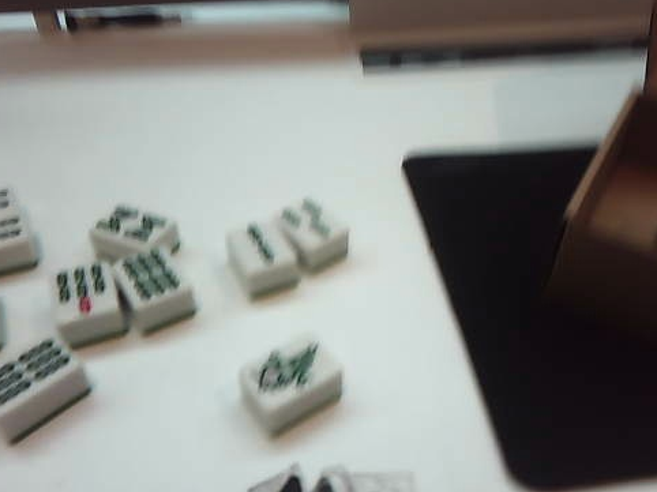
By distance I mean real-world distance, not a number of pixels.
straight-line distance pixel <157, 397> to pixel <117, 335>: 5.1cm
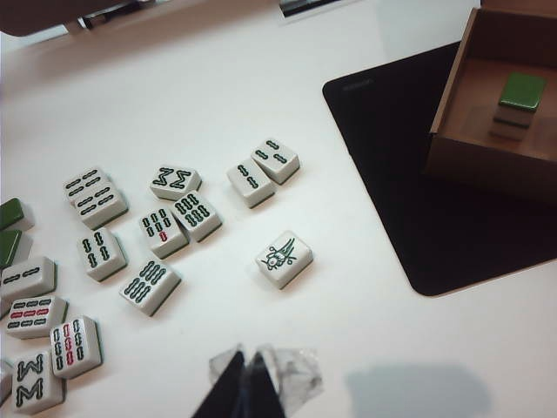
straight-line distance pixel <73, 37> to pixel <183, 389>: 59.7cm
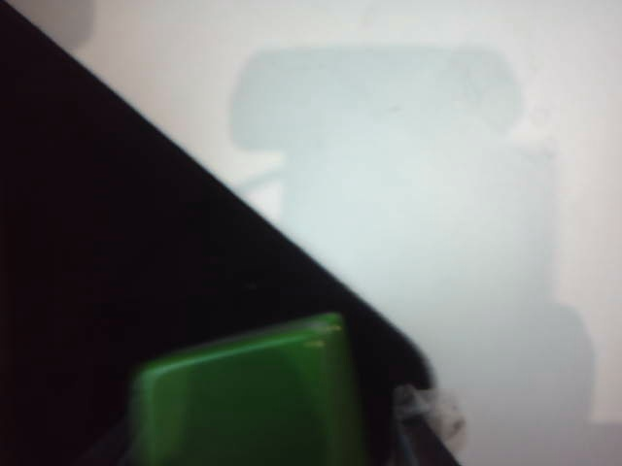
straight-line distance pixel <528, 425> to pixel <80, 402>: 11.6cm
